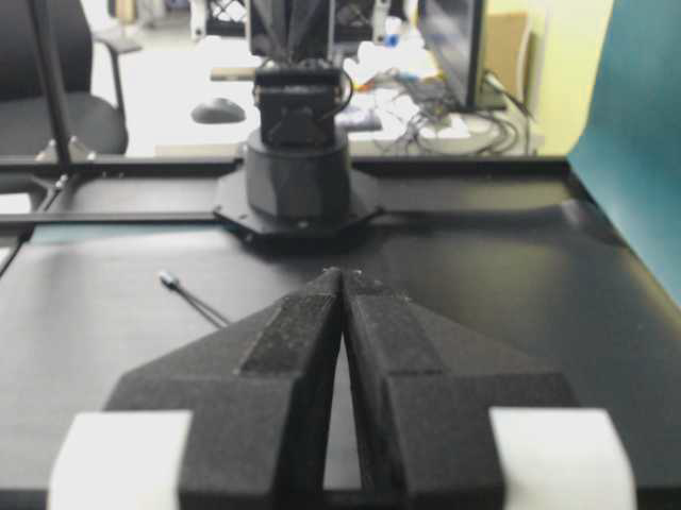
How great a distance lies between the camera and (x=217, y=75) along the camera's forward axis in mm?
1433

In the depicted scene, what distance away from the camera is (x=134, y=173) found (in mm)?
850

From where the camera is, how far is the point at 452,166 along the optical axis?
0.868 metres
